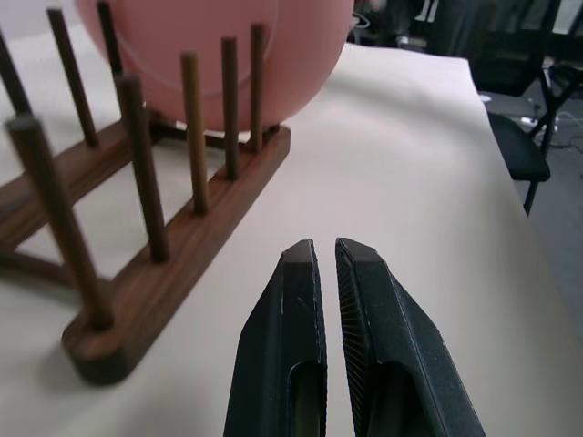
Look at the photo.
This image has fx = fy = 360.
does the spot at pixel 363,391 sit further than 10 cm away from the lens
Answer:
No.
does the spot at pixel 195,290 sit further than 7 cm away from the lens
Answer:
Yes.
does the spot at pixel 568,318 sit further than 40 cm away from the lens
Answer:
No.
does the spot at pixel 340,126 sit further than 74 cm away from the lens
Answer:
No.
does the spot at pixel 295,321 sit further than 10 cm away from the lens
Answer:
No.
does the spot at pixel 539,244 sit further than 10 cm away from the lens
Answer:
Yes.
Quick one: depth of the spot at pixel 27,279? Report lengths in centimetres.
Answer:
17.2 cm.
